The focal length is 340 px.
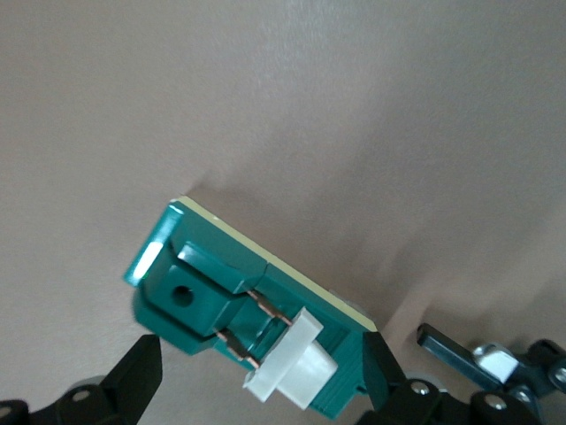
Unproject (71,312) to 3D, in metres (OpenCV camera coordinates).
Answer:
(-0.115, 0.053, 0.182)

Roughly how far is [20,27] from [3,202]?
3.37 inches

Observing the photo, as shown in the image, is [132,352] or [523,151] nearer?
[132,352]

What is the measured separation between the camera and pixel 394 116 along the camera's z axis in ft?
0.540

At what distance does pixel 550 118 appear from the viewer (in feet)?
0.536

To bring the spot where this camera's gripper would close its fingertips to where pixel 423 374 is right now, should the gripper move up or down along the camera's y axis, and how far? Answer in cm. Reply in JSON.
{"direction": "down", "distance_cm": 2.8}

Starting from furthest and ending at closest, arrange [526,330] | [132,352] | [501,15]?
1. [526,330]
2. [501,15]
3. [132,352]

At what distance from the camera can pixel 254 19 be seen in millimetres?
159

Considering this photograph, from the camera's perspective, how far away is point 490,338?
182mm

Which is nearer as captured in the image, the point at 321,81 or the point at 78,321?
the point at 321,81

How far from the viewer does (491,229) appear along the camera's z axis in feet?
0.565

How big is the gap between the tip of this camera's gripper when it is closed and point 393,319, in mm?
70

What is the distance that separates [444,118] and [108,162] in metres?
0.167

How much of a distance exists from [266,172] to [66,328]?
0.453 feet

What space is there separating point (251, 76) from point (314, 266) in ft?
0.324

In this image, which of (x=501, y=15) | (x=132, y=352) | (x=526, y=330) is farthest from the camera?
(x=526, y=330)

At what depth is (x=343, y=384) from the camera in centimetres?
14.9

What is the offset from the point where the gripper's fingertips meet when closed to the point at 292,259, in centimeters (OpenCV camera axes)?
(1.4, -3.6, 1.2)

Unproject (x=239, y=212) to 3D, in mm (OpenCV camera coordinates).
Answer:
(-23, -1, 173)

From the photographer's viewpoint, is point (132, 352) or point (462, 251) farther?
point (462, 251)

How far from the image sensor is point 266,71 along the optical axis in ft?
0.533

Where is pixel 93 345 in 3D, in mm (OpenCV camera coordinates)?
(-105, 72, 185)

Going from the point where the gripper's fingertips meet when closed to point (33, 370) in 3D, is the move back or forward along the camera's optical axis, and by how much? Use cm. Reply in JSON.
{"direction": "forward", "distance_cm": 2.4}

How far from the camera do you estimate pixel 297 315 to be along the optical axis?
138 mm

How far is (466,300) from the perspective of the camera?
17.8 centimetres

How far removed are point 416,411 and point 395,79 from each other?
0.452ft
